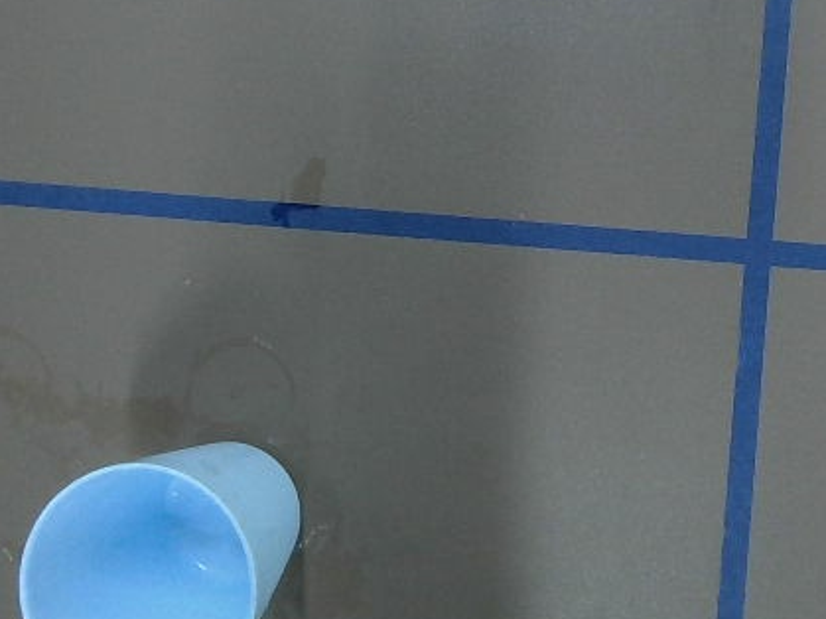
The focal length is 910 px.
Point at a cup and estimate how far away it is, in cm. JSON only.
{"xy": [154, 558], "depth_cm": 34.7}
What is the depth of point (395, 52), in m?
0.364
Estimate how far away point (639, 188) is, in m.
0.356
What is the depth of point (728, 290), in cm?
35.3
